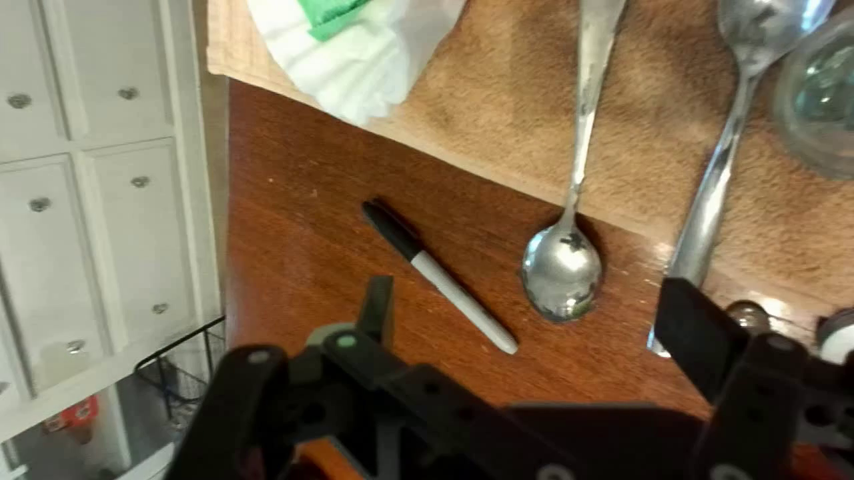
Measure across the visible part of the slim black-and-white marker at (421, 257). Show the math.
Actual size ≈ 13.6 cm
Edges: (365, 202), (515, 351)
Size in the image = sqrt((515 - 365)^2 + (351 - 202)^2) = 211 px
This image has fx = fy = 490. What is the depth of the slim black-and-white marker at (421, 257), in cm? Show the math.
Depth = focal length * actual size / size in the image = 490 * 13.6 / 211 = 31.6 cm
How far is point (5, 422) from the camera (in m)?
1.34
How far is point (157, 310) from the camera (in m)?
1.68
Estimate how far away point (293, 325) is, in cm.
41.9
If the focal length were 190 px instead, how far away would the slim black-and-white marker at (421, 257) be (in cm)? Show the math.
Depth = focal length * actual size / size in the image = 190 * 13.6 / 211 = 12.2 cm
